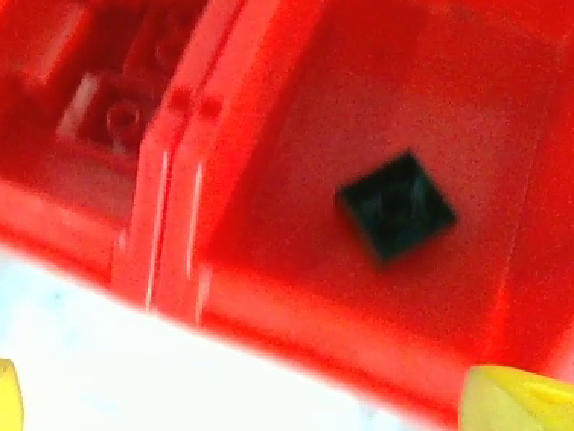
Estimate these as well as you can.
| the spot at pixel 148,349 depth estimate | 8.9 in |
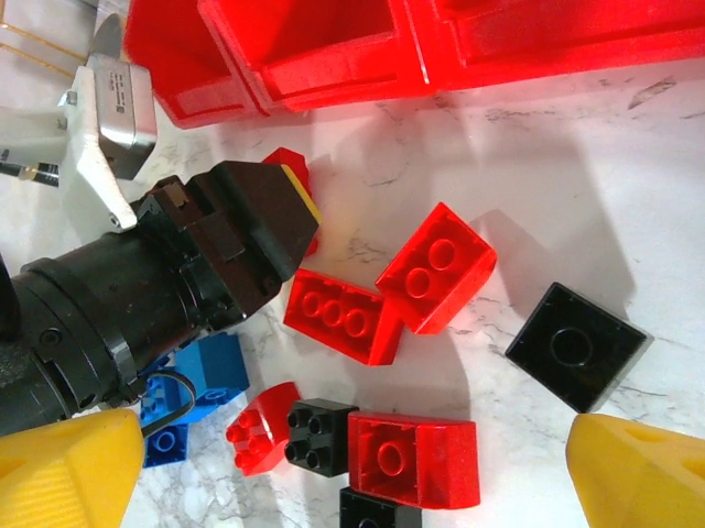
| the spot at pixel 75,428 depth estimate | 3.2 in |
